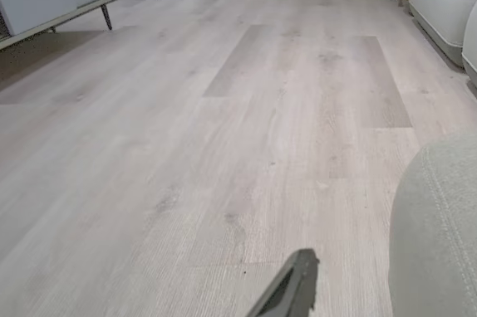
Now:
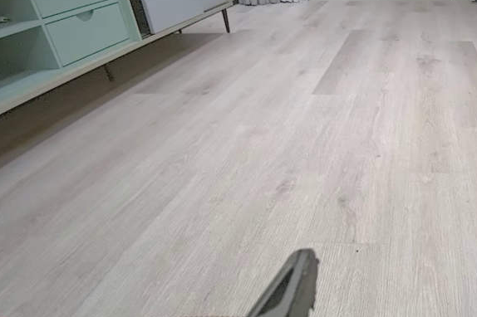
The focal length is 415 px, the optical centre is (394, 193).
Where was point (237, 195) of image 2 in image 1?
[108, 219]
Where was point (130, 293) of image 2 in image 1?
out of view
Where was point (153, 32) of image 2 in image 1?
[13, 34]
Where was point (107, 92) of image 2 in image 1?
out of view
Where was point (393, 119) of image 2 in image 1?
[292, 122]
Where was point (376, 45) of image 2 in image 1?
[275, 41]
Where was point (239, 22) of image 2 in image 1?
[124, 18]
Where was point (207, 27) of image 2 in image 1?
[85, 24]
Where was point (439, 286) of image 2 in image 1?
[332, 303]
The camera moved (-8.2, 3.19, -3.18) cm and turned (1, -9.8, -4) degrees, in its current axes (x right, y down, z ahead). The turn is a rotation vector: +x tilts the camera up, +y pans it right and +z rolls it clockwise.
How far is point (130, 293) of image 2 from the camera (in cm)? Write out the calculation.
Match in image 1: out of view, so can't triangulate
Depth by eye: about 78.3 cm
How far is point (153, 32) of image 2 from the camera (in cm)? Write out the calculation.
Match in image 1: (13, 34)
Lens distortion: too large to triangulate
Depth by eye: about 186.3 cm
